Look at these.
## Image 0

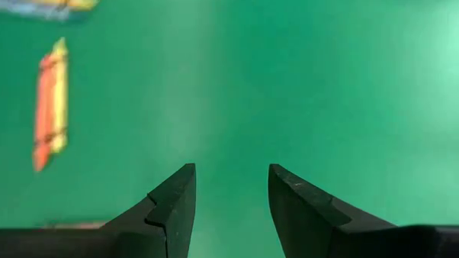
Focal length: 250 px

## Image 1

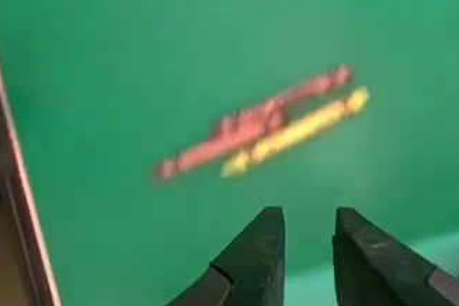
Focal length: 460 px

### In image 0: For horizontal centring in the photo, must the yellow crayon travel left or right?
Right.

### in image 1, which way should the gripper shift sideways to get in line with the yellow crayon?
Right.

